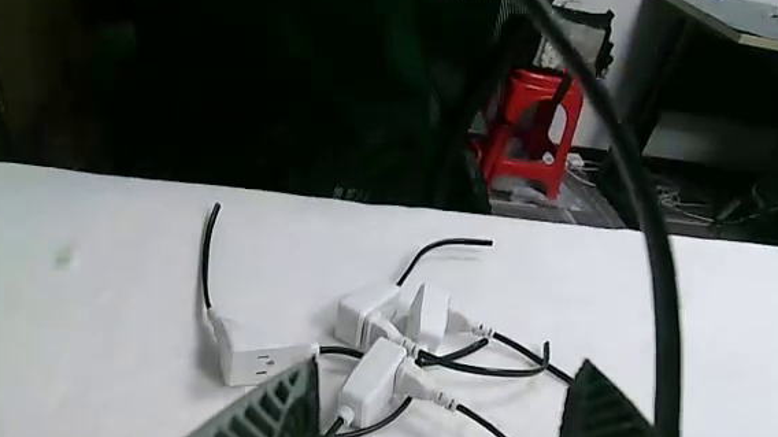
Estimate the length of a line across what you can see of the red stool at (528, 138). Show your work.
Actual size ~ 27.6 cm
Endpoints: (518, 176), (546, 73)
Size in the image = sqrt((546 - 518)**2 + (176 - 73)**2) = 107 px
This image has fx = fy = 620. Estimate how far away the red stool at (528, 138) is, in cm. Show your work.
Depth = focal length * actual size / size in the image = 620 * 27.6 / 107 = 159.9 cm
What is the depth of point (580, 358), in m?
0.386
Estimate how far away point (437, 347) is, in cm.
36.7
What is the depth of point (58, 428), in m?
0.291
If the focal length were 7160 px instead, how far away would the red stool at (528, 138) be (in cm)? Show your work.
Depth = focal length * actual size / size in the image = 7160 * 27.6 / 107 = 1846.9 cm
